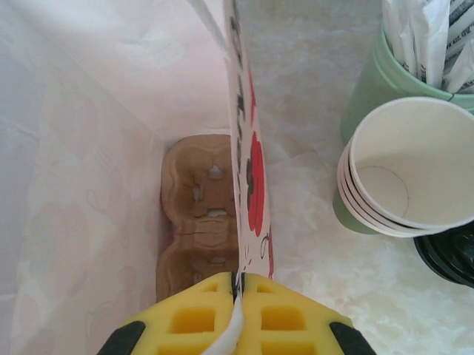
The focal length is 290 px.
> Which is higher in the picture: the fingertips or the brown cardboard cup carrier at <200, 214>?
The brown cardboard cup carrier at <200, 214>
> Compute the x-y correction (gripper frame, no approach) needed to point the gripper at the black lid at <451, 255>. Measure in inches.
Right by 8 inches / down by 4 inches
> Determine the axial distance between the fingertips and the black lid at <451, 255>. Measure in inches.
5 inches
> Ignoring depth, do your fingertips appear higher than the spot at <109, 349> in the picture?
Yes
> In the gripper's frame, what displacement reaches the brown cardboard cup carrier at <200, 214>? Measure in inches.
Left by 2 inches / down by 4 inches / forward by 8 inches
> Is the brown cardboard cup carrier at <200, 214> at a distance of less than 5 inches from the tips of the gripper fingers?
No
